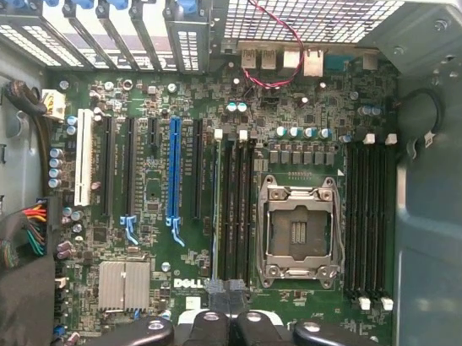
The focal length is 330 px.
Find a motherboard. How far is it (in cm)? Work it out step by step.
Pixel: (193, 181)
Opposite edges: (61, 198), (390, 201)
Size in the image = √((390 − 61)² + (201 − 198)²) = 329 px
Real size ≈ 30.9 cm
Depth = focal length × real size / size in the image = 330 × 30.9 / 329 = 31.0 cm
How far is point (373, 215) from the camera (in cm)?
30.9
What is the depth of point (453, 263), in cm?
24.2
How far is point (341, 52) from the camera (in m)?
0.295
